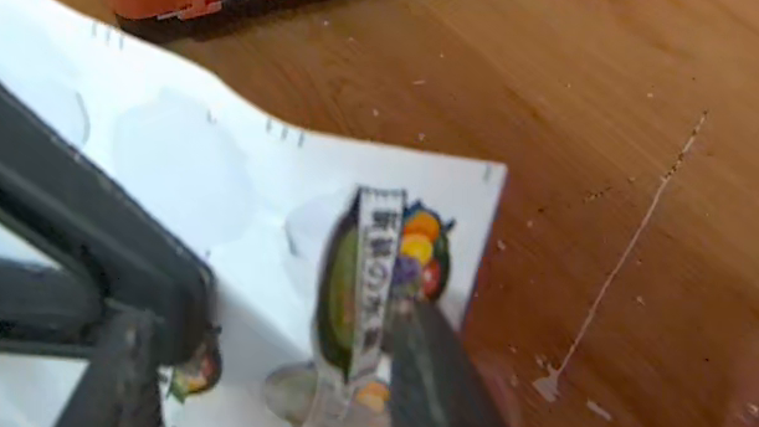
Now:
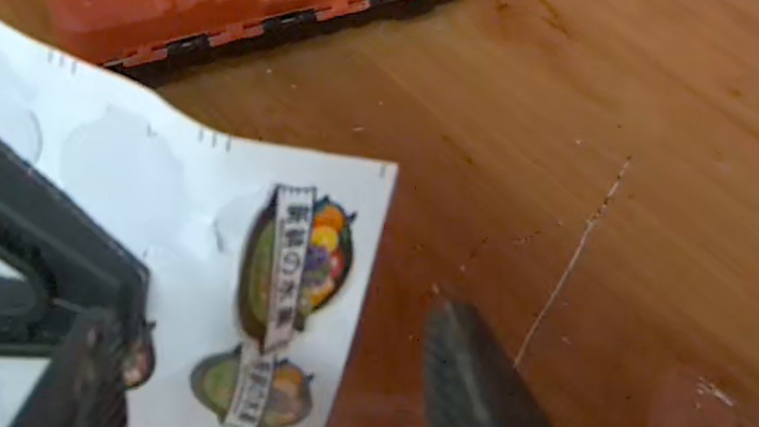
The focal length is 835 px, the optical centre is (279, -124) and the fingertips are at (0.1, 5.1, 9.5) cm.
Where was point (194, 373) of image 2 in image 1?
[266, 381]
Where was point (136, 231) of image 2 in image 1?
[196, 227]
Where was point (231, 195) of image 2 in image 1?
[306, 196]
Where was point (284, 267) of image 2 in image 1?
[370, 281]
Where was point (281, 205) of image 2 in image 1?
[365, 210]
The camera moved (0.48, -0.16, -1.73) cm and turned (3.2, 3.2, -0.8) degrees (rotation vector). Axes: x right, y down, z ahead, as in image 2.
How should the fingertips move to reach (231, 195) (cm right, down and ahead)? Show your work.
Same point in image 1: (306, 196)
Lens distortion: small, but non-square pixels can throw off triangulation
Depth ≈ 12.3 cm
Right of the camera ≈ -0.7 cm
Down from the camera ≈ 4.4 cm
From the fingertips = (right, down, depth) - fingertips = (-0.7, 4.4, 12.3) - (0.1, 5.1, 9.5) = (-0.8, -0.7, 2.8) cm
Between the fingers? no
